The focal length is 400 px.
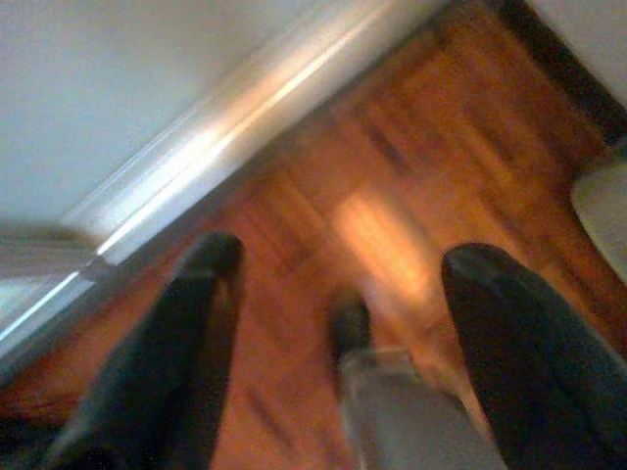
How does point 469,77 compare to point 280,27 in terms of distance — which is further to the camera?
point 469,77

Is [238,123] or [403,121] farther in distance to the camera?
[403,121]

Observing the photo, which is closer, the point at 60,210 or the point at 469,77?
the point at 60,210

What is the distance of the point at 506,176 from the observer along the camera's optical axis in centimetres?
65.2

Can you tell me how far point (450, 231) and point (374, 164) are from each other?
16.5 cm

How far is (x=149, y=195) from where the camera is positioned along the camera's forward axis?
0.556 meters

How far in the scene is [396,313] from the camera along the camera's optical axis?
0.649 metres

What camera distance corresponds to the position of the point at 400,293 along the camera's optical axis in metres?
0.650

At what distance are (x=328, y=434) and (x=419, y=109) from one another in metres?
0.552

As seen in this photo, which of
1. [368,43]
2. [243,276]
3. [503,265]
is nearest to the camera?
[503,265]

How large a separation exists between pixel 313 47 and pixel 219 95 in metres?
0.154

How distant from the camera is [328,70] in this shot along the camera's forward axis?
60.4cm

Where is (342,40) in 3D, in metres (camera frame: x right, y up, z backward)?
(0.038, 0.286, -0.588)

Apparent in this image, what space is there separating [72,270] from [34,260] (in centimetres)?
7.4

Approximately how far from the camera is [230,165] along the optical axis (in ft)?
1.956

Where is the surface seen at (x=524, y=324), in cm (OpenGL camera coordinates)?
(3.5, -1.5, -6.7)

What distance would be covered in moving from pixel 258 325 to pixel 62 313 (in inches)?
11.78

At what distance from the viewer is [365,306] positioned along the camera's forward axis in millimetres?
643

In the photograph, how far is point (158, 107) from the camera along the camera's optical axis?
18.90 inches

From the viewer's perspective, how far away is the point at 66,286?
57.0 centimetres

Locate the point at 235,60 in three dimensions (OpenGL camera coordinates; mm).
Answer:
(-107, 230, -525)

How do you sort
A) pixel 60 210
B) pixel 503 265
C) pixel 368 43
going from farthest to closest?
1. pixel 368 43
2. pixel 60 210
3. pixel 503 265

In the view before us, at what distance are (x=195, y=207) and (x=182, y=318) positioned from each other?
57.3 centimetres
